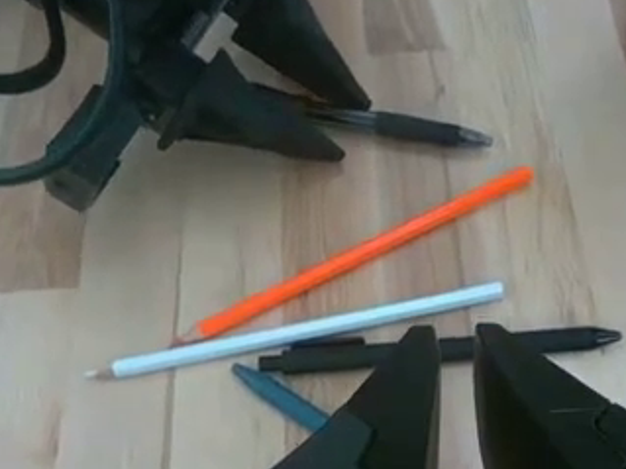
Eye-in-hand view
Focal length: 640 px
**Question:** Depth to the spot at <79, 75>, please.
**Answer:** I'd estimate 33.6 cm.

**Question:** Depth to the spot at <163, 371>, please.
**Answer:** I'd estimate 26.8 cm.

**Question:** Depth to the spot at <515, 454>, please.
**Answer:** I'd estimate 8.0 cm.

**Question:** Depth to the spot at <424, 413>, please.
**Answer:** I'd estimate 7.1 cm.

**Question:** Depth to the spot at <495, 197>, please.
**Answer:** I'd estimate 28.4 cm.

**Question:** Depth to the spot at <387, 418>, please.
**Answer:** I'd estimate 6.9 cm.

